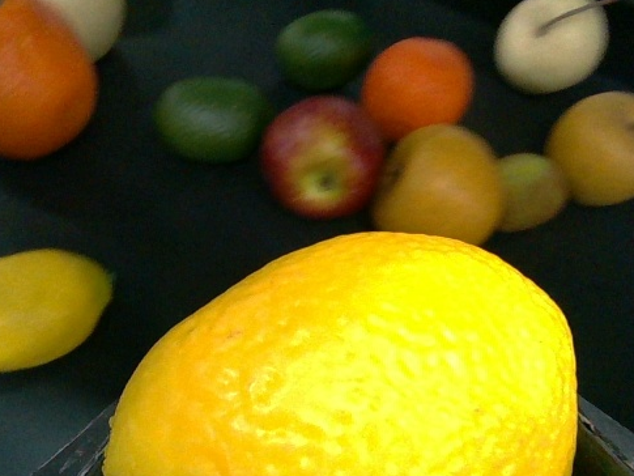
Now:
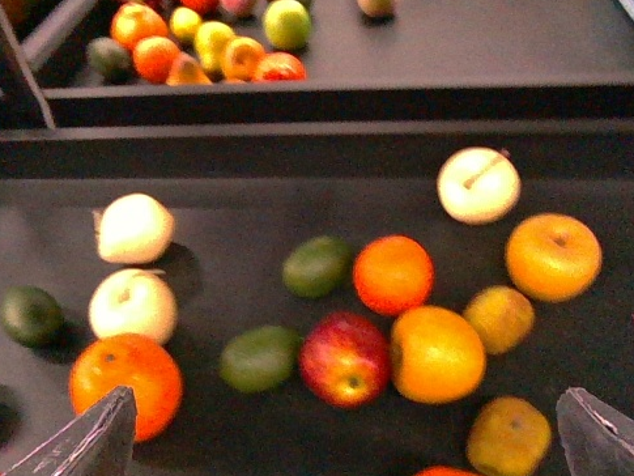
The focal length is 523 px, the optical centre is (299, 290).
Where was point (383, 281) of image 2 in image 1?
[405, 85]
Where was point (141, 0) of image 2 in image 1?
out of view
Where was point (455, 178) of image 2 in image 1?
[529, 17]
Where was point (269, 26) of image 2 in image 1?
out of view
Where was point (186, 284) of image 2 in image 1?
[146, 14]
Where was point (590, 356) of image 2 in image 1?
[603, 275]
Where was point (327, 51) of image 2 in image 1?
out of view
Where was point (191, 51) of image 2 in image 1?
out of view
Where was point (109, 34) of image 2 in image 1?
out of view
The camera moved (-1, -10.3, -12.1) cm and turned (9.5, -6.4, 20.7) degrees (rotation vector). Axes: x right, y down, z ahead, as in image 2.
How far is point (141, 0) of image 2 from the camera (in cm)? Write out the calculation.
Same point in image 1: out of view, so can't triangulate
Depth by eye ≈ 111.2 cm
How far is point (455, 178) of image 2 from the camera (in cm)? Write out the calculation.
Same point in image 1: (529, 17)
Lens distortion: small
With the camera's turn undone = (529, 17) rotated by (-9.5, 6.4, -20.7) degrees = (484, 39)
Shift in y = 39 − 178 = -139 px
Pixels from centre = 39 − 290 = -251 px
Depth = (focal length × move down − pixels from centre × move ahead) ÷ shift = (523 × (-10.3) − (-251) × (-12.1)) ÷ (-139) = (-5386.9 − 3037.1) ÷ (-139) = -8424 ÷ (-139) = 60.6 cm
